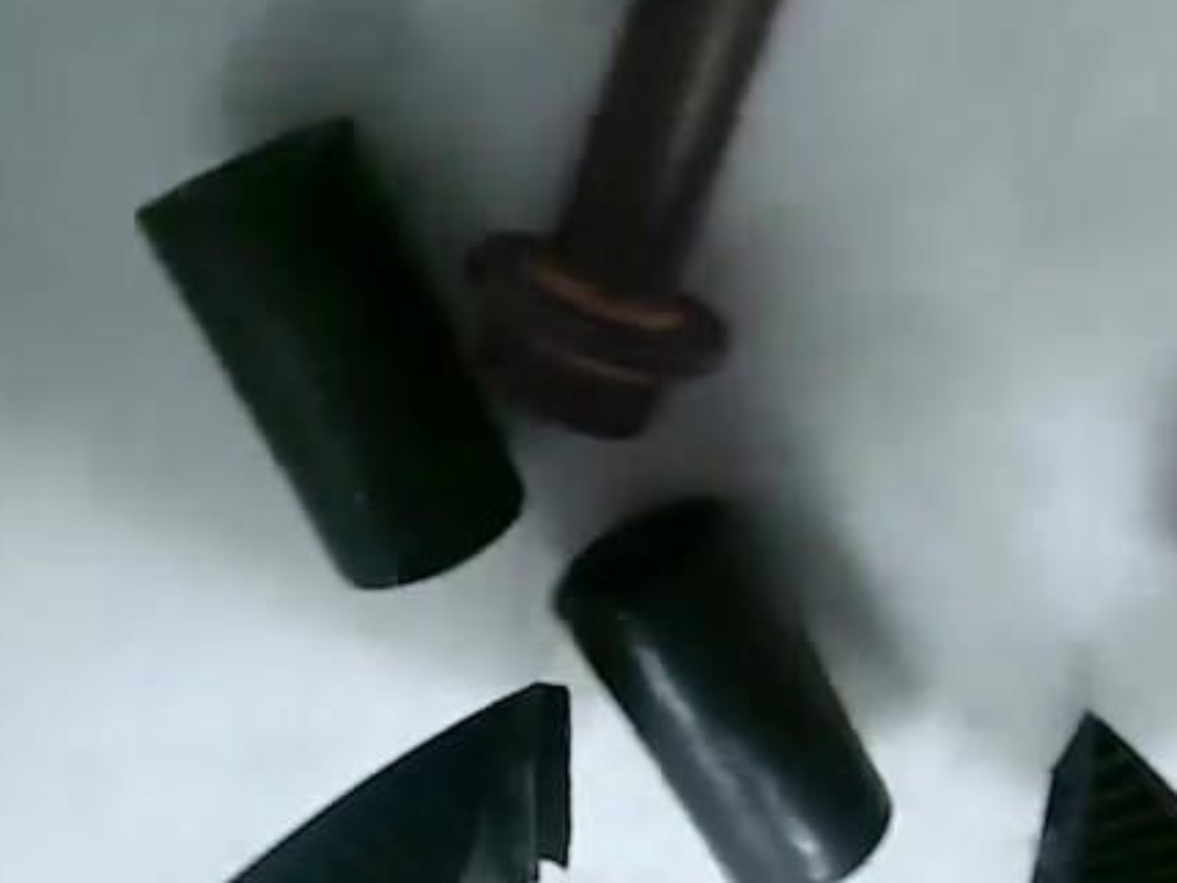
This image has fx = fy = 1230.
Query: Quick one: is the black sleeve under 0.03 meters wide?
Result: yes
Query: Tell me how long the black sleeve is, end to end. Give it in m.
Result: 0.039 meters
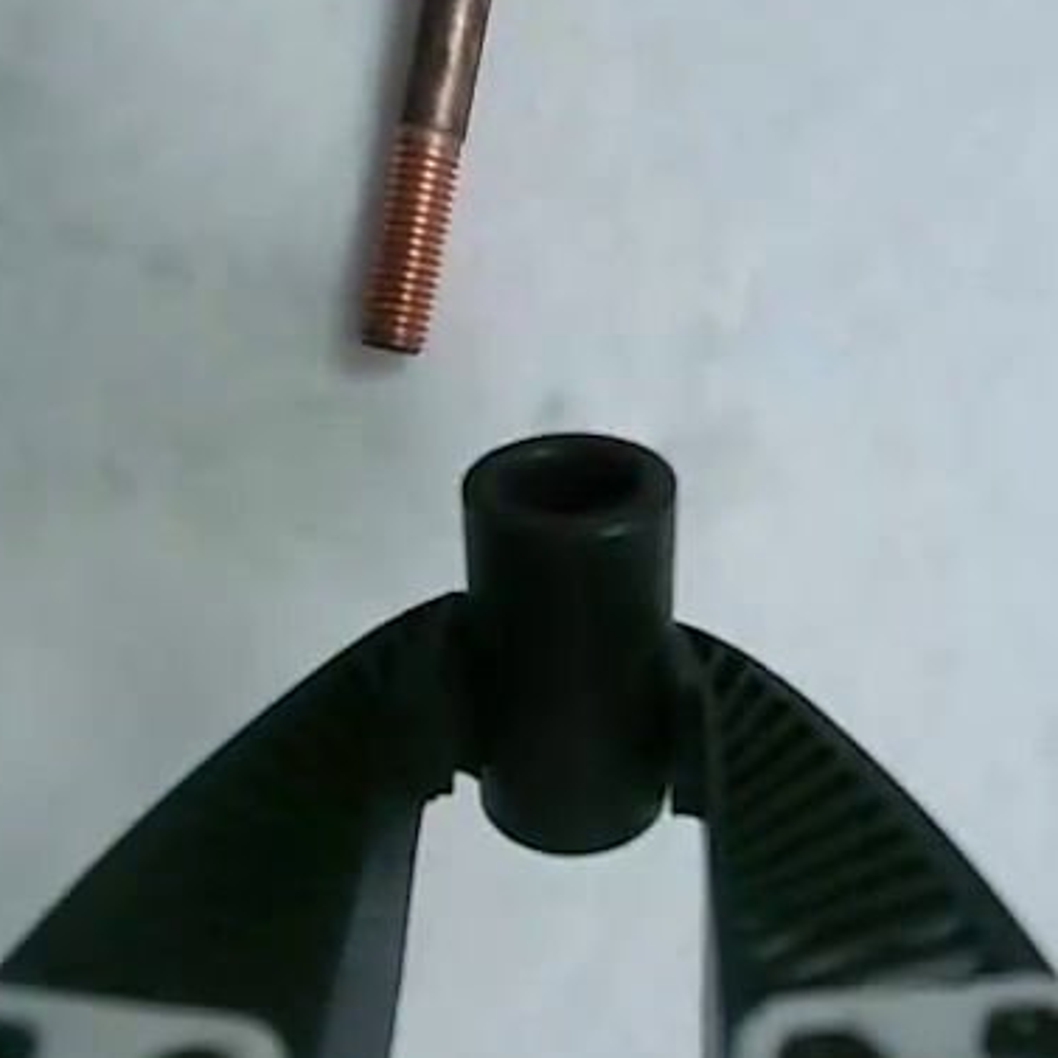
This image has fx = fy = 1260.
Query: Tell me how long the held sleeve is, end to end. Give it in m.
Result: 0.043 meters
